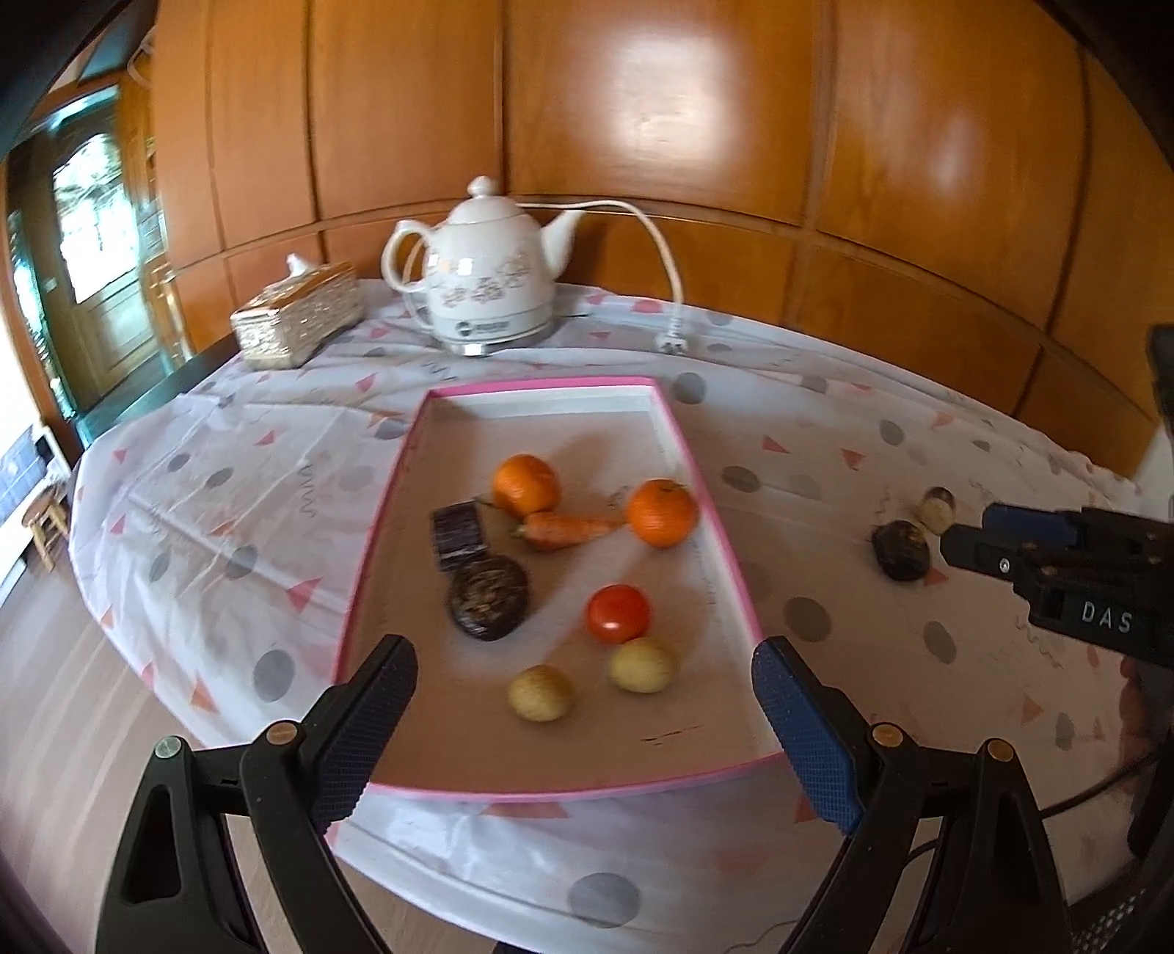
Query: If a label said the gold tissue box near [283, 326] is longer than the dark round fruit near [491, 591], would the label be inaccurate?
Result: no
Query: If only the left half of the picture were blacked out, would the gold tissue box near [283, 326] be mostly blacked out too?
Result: yes
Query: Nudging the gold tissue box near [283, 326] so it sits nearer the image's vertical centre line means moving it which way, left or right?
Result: right
